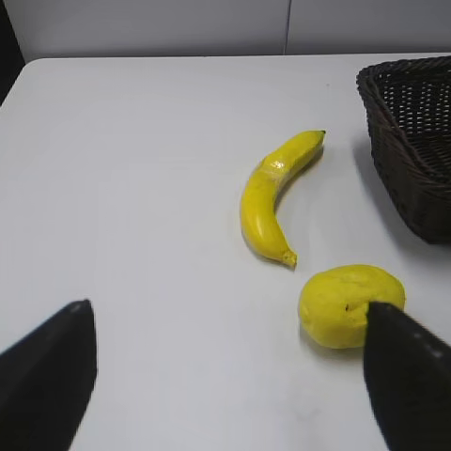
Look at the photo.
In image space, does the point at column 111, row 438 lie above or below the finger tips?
below

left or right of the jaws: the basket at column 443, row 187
right

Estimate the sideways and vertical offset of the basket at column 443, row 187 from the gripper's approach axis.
right by 18.0 centimeters / down by 4.2 centimeters

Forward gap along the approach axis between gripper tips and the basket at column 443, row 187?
about 26.6 centimeters

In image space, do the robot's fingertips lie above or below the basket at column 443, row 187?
below

